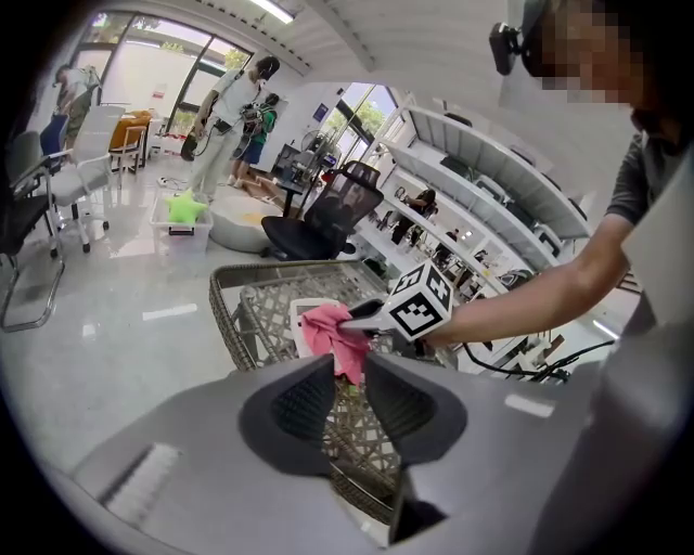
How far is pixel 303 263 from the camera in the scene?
492 millimetres

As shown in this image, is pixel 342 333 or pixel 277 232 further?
pixel 277 232

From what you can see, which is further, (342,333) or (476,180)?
(476,180)

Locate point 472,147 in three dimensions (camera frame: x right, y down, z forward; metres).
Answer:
(1.087, -1.111, 0.999)

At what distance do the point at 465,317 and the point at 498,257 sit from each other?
5.774m

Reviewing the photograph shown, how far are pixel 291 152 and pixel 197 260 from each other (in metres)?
3.630

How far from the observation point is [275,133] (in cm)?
263.7

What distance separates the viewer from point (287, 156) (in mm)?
3260

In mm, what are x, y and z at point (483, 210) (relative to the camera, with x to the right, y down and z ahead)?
(1157, -547, 1108)

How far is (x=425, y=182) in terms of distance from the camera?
1.540 m

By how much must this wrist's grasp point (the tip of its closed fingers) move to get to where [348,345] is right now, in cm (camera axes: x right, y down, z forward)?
(-0.6, 7.9, 18.0)

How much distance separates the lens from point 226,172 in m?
2.305

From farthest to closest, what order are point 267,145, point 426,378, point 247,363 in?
point 267,145 > point 247,363 > point 426,378

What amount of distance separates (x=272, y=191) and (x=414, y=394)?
10.369ft

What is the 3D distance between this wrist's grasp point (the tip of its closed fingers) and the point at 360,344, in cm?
19.7

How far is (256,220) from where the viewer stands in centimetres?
142.3

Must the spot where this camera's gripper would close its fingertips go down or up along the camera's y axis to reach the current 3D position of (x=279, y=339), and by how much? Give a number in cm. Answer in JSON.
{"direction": "down", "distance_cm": 6.8}

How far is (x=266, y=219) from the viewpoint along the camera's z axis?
104.7 cm

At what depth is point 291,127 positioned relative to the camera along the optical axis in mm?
2777

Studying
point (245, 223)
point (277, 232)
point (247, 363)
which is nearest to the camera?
point (247, 363)

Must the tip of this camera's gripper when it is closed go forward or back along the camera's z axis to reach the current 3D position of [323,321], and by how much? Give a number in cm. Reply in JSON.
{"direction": "forward", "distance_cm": 17.7}

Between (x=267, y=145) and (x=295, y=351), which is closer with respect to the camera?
(x=295, y=351)

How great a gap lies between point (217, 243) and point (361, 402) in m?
1.569

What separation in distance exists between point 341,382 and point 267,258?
1400mm

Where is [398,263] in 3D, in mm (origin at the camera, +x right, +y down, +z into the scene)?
(429, -90, 1344)

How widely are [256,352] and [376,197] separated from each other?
125.5 centimetres

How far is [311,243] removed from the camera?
1152 mm
